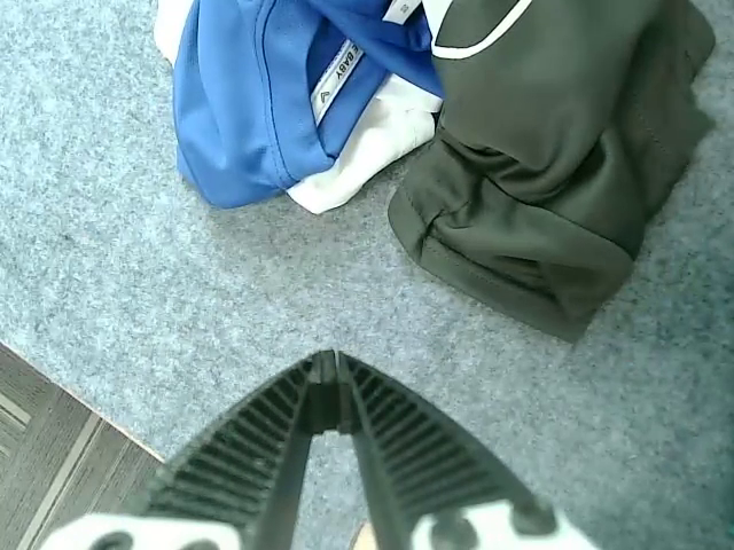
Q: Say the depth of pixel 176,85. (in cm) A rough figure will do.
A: 24cm
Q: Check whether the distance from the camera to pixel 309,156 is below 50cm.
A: yes
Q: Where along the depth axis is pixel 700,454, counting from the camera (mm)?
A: 237mm
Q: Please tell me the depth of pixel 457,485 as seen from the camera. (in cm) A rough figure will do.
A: 8cm
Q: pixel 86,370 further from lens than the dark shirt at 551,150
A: yes
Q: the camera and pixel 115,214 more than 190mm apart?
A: yes
